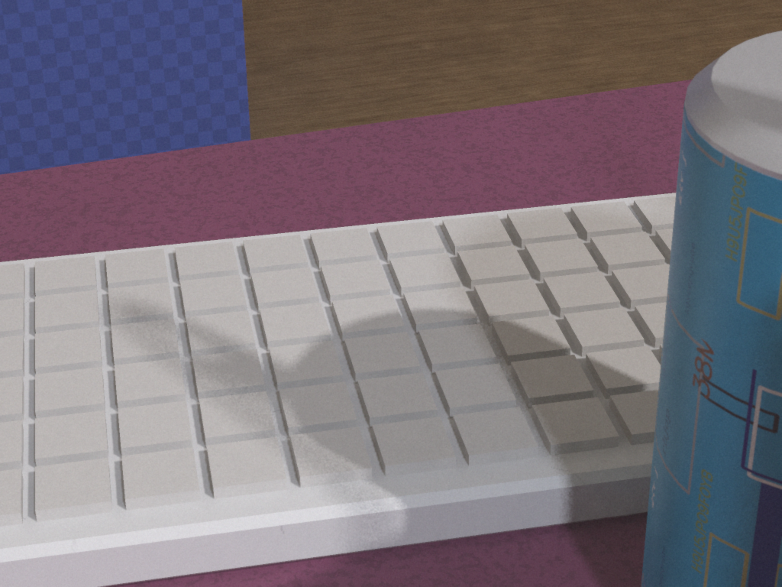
nearest to cam (point column 352, row 53|point column 179, row 562)	point column 179, row 562
point column 586, row 462 camera distance	0.352 m
line length point column 686, row 561 to point column 179, row 562	0.110 m
point column 600, row 43 depth beyond point column 664, row 264	2.273 m
